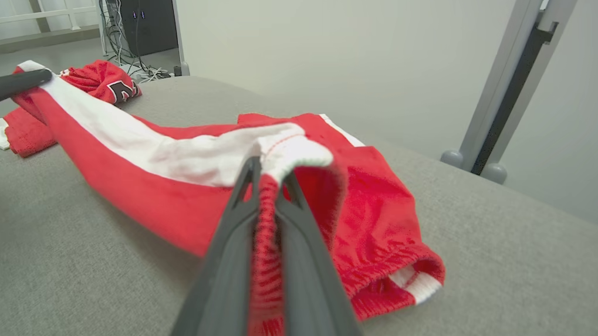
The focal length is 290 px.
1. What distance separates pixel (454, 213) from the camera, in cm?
27.9
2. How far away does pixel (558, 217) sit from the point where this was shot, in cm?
29.8
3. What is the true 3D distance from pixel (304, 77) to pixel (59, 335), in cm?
70.8
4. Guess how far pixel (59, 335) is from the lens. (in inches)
6.5
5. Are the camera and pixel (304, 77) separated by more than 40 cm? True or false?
True.
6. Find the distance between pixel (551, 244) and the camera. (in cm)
26.0
